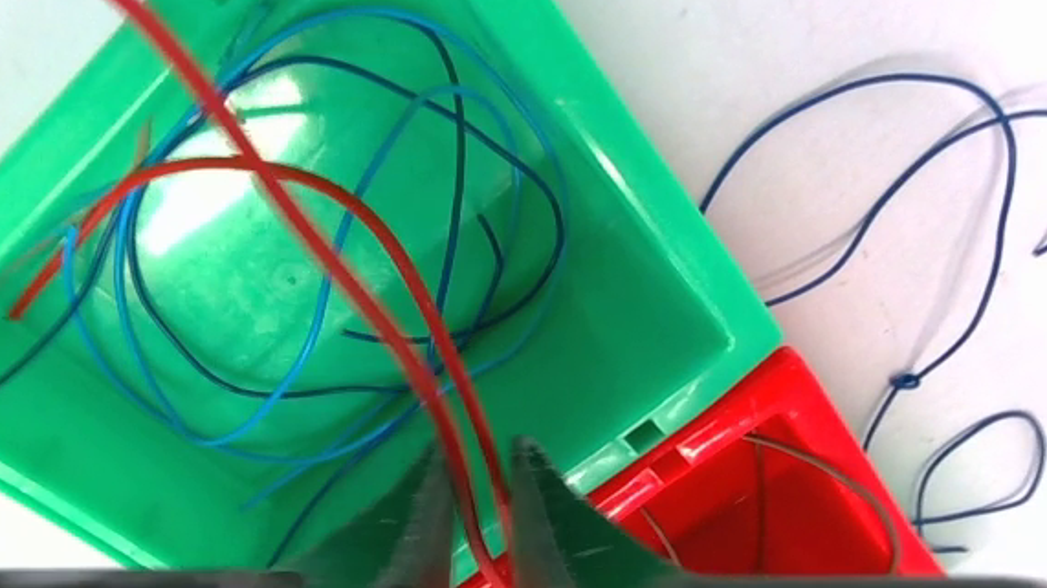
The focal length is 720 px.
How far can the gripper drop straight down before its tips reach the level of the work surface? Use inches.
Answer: about 2.8 inches
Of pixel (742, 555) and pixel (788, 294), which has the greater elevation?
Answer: pixel (742, 555)
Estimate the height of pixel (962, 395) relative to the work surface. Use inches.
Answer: about 0.0 inches
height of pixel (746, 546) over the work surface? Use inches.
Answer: about 0.8 inches
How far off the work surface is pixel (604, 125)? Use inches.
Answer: about 3.0 inches
